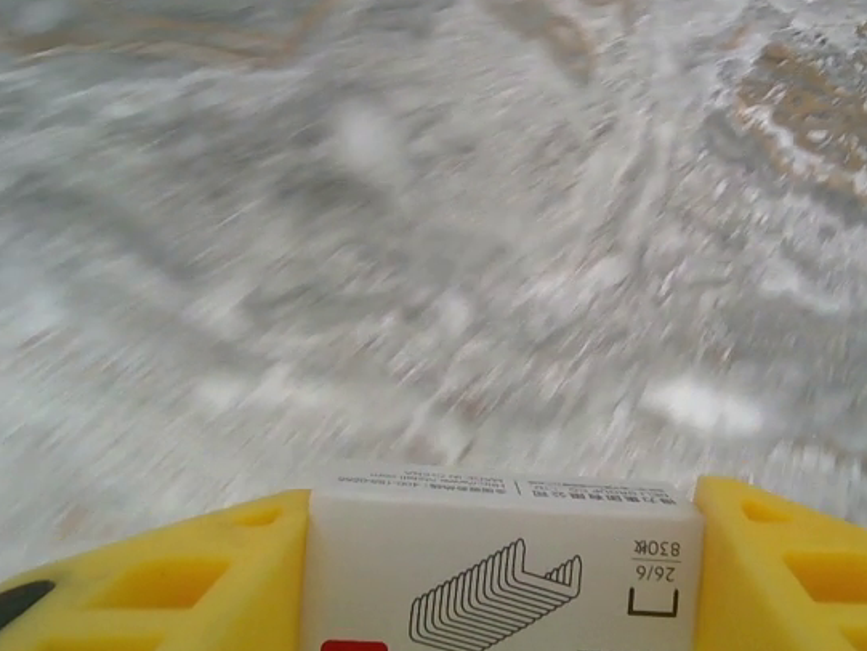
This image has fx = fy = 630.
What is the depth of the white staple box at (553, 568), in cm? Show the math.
True size ≈ 5.0 cm
Edge pixels: (306, 568), (699, 568)
Size in the image = 699 − 306 = 393 px
Depth = focal length × true size ÷ size in the image = 630 × 5.0 ÷ 393 = 8.0 cm
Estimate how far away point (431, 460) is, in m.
0.16
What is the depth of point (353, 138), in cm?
15.9
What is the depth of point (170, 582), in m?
0.07
